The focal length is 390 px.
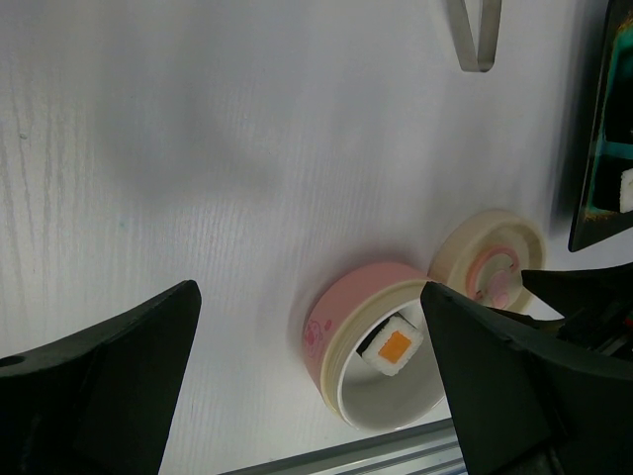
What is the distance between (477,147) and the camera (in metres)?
0.285

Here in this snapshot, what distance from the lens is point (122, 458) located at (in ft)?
0.294

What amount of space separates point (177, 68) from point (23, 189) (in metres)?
0.091

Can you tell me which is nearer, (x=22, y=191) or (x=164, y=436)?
(x=164, y=436)

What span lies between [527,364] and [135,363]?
0.090 m

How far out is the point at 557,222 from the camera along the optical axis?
35.9cm

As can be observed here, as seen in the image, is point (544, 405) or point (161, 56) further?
point (161, 56)

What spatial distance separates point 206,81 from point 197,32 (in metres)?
0.022

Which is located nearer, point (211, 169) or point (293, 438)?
point (211, 169)

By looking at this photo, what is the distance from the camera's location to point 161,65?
0.183 meters

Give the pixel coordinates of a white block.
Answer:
(625,188)

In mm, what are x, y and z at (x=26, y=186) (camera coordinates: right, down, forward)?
(-135, -25, 177)

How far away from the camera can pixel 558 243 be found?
37.2 cm

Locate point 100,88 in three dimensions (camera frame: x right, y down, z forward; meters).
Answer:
(-0.100, -0.070, 0.176)

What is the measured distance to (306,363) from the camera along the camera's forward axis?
0.272 metres

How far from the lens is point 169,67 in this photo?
0.184m

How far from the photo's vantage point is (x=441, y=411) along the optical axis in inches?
15.42

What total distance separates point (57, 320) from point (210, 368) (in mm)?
94
